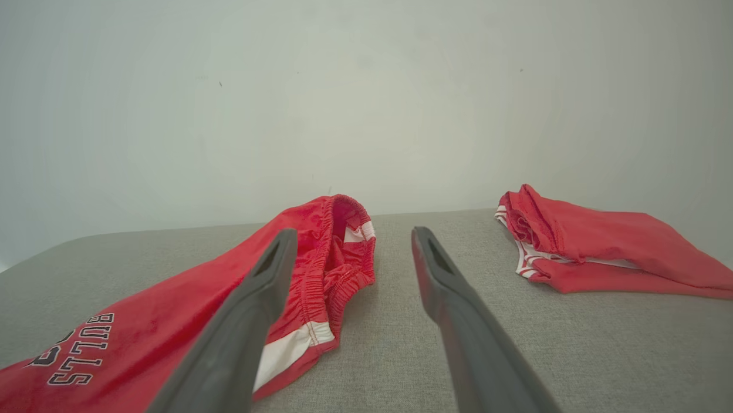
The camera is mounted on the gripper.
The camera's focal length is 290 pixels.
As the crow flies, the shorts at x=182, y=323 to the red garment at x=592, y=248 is 15 in.
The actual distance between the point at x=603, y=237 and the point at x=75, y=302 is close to 24 in.
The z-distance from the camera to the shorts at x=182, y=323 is 9 in.
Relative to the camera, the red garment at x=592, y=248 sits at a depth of 11 in.
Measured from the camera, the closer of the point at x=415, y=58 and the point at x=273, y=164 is the point at x=415, y=58.
